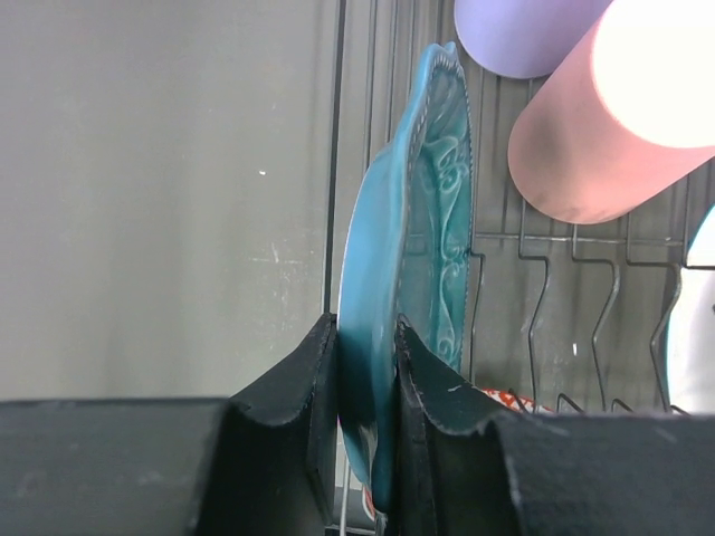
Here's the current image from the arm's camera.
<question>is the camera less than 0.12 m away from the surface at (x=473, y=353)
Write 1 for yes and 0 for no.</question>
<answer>0</answer>
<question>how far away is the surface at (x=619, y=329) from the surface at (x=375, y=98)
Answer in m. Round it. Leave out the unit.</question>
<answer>0.23</answer>
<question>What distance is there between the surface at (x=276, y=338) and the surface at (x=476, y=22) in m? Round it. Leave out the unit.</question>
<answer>0.24</answer>
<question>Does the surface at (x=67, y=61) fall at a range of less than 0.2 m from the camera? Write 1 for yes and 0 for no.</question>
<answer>0</answer>
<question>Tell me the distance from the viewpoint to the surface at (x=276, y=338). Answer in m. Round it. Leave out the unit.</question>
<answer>0.32</answer>
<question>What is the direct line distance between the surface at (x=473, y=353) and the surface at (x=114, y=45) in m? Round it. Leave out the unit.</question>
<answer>0.37</answer>
